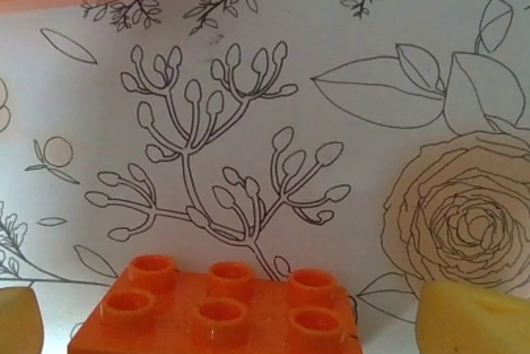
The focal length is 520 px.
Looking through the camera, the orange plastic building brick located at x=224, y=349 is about 8.1 centimeters away.
